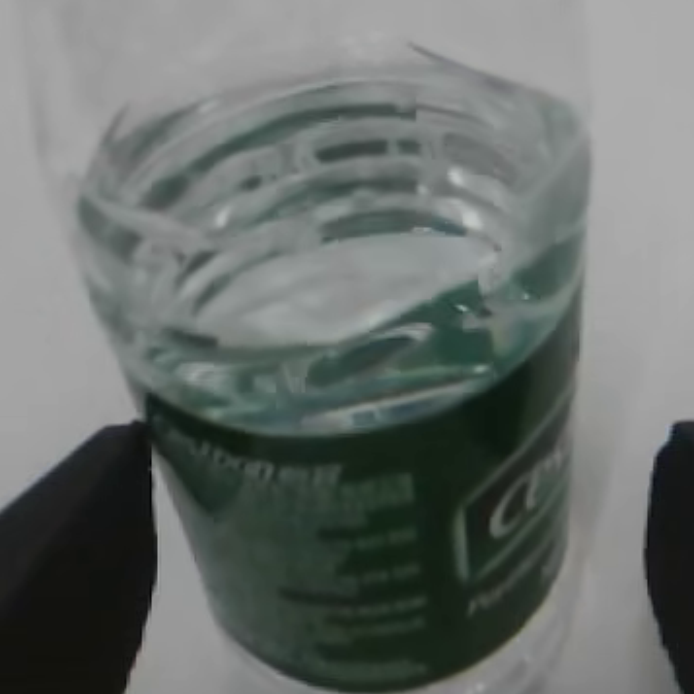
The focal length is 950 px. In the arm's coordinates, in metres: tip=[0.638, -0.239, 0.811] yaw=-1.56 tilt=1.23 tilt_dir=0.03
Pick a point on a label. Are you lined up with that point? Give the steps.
Label: pixel (376, 560)
Spot straight below the gripper: (410, 661)
Error right in the picture ≈ -0.002 m
Error up in the picture ≈ -0.012 m, ignoring height (the point only appears above the landing spot because of the viewpoint)
Picture right, in the arm's axes = (cos(yaw), sin(yaw)) = (cos(-1.56), sin(-1.56)) = (0.011, -1.000)
Picture up, in the arm's axes = (-sin(yaw), cos(yaw)) = (1.000, 0.011)
Move = error right × picture right + error up × picture up = -0.002 × (0.011, -1.000) + (-0.012) × (1.000, 0.011) = (-0.012, 0.002) m
Target = tip + move = (0.638, -0.239) + (-0.012, 0.002) = (0.626, -0.237) m
Length of the move = √((-0.012)² + 0.002²) = 0.012 m
Lined up (within 0.02 m)? 0.012 < 0.02, so yes
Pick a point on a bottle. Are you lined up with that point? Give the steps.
Bottle: pixel (308, 70)
Spot straight below the gripper: (410, 661)
Error right in the picture ≈ -0.029 m
Error up in the picture ≈ 0.211 m
Picture right, in the arm's axes = (cos(yaw), sin(yaw)) = (cos(-1.56), sin(-1.56)) = (0.011, -1.000)
Picture up, in the arm's axes = (-sin(yaw), cos(yaw)) = (1.000, 0.011)
Move = error right × picture right + error up × picture up = -0.029 × (0.011, -1.000) + 0.211 × (1.000, 0.011) = (0.211, 0.031) m
Target = tip + move = (0.638, -0.239) + (0.211, 0.031) = (0.849, -0.208) m
Length of the move = √(0.211² + 0.031²) = 0.213 m
Lined up (within 0.02 m)? 0.213 ≥ 0.02, so no
